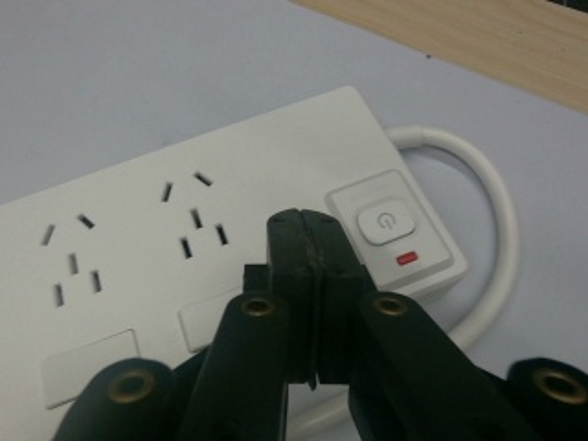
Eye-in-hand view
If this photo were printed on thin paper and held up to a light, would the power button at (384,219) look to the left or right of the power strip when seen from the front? Right
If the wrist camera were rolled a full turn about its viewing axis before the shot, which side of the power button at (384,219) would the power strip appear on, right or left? Left
